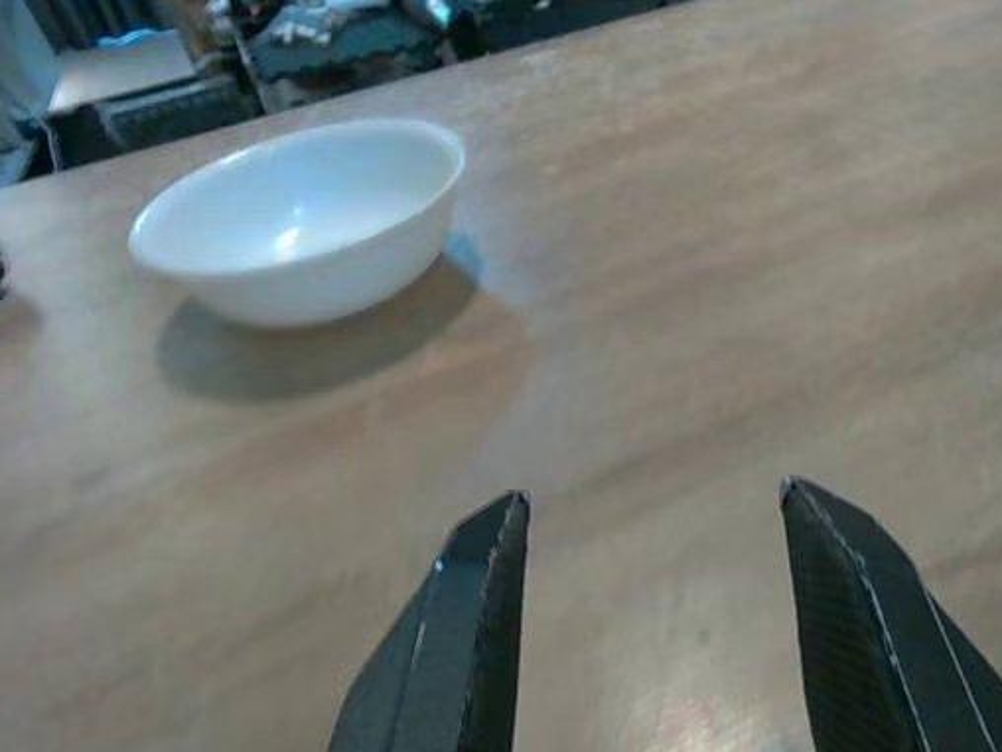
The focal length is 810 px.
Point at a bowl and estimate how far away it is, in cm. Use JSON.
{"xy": [302, 216], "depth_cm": 42.1}
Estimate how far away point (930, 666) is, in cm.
7.4
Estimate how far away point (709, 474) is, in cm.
25.5
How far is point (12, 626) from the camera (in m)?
0.250
